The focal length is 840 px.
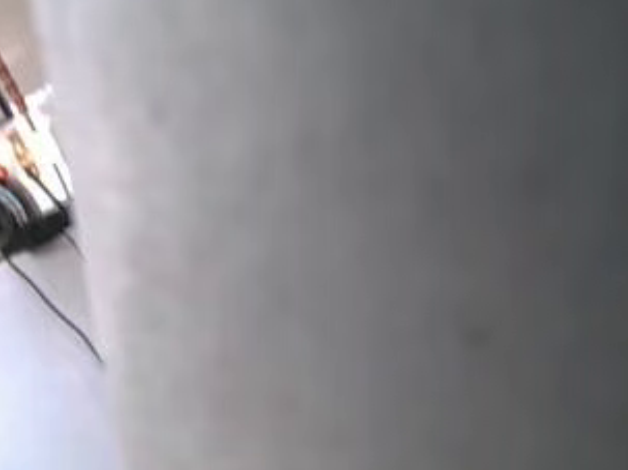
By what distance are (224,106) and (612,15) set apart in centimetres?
1.9

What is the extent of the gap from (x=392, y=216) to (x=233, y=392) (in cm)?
1.5

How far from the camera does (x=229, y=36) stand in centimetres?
4.3

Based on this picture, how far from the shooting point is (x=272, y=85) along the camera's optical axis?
0.141 feet

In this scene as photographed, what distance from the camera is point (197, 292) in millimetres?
48

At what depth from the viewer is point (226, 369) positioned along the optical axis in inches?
1.91

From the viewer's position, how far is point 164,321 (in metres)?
0.050

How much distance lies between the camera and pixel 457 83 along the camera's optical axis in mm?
40

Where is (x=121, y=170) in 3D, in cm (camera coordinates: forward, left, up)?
(4.8, 1.1, 0.3)

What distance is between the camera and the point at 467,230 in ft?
0.137

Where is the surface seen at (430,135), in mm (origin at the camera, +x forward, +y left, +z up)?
(41, -6, 5)

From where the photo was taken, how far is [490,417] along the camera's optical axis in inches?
1.75

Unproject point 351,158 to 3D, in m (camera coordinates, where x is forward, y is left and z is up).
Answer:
(0.043, -0.002, 0.004)

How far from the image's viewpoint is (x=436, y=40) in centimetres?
4.0
